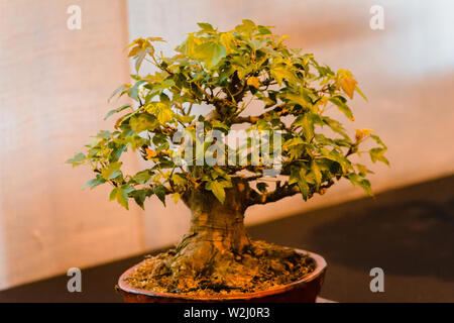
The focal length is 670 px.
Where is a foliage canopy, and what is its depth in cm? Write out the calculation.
Pixel: (227, 102)
Opposite edges: (70, 159), (375, 135)
Size in pixels = sqrt((375 - 70)^2 + (159 - 135)^2) = 306 px
True size: about 27.3 cm
Distance from the camera = focal length * true size / size in pixels = 670 * 27.3 / 306 = 59.8 cm
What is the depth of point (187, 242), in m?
0.651
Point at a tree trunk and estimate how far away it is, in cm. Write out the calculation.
Pixel: (213, 231)
Opposite edges: (190, 275), (239, 181)
Size in pixels = sqrt((239 - 190)^2 + (275 - 181)^2) = 106 px
True size: about 10.3 cm
Distance from the camera = focal length * true size / size in pixels = 670 * 10.3 / 106 = 65.1 cm
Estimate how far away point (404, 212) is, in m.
0.822
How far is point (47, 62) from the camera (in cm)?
84.2
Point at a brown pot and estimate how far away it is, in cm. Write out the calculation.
Pixel: (267, 296)
Opposite edges: (124, 298), (320, 286)
Size in pixels = sqrt((320 - 124)^2 + (298 - 286)^2) = 196 px
True size: about 17.3 cm
Distance from the camera = focal length * true size / size in pixels = 670 * 17.3 / 196 = 59.1 cm
